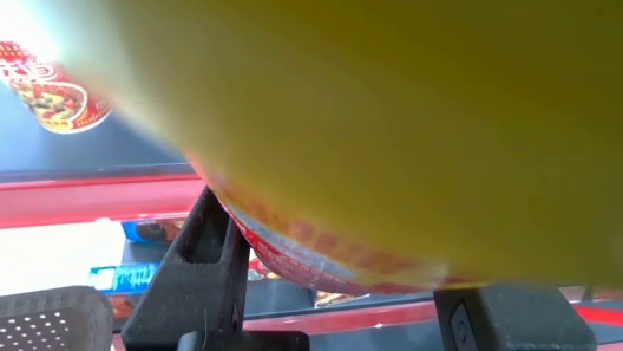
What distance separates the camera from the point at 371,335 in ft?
2.298

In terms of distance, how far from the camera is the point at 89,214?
32.0cm

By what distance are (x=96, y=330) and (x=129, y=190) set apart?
11.2 centimetres

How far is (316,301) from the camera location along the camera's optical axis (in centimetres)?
65.4

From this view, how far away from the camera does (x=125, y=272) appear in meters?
0.572

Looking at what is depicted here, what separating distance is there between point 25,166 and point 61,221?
5.3 centimetres

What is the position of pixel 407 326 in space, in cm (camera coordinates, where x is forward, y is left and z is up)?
(71.5, -17.6, -27.7)

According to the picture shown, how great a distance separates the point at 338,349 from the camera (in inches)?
26.92

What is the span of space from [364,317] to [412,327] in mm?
107

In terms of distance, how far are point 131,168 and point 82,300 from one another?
0.111m

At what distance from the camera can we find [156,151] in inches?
12.94

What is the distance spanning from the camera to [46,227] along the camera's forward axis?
318 millimetres

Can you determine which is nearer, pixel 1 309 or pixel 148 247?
pixel 1 309

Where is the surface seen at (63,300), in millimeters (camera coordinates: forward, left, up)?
(299, 197, -99)

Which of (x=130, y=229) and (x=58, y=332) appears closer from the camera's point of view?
(x=58, y=332)

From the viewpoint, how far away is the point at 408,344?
715mm
